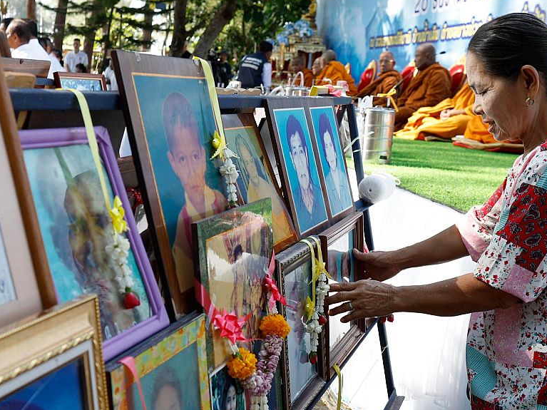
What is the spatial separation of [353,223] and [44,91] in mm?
1367

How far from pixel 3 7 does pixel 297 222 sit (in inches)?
576

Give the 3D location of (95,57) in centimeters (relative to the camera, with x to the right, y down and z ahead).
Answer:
(-557, -460, 2134)

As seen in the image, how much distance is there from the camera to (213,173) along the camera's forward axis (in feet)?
4.54

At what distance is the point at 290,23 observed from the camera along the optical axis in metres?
16.1

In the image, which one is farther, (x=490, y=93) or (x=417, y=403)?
(x=417, y=403)

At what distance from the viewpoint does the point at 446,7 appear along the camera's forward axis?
10.2 meters

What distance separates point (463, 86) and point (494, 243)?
823 centimetres

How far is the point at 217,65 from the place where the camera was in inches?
601

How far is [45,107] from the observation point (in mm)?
940

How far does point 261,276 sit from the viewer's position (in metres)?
1.36

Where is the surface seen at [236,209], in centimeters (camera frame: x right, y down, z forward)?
(-7, 1, 132)

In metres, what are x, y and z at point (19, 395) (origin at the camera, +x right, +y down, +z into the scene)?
(-0.24, 0.18, 0.63)

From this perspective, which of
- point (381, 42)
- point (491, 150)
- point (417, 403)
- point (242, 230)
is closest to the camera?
point (242, 230)

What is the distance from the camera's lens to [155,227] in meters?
1.12

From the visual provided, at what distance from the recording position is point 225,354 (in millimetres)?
1220

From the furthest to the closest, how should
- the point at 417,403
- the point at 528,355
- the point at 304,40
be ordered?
the point at 304,40
the point at 417,403
the point at 528,355

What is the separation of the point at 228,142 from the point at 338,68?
35.6 feet

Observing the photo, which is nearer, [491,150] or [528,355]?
[528,355]

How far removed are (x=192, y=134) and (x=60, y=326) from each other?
702 mm

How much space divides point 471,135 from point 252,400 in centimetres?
723

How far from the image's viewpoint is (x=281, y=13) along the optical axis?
15.8 meters
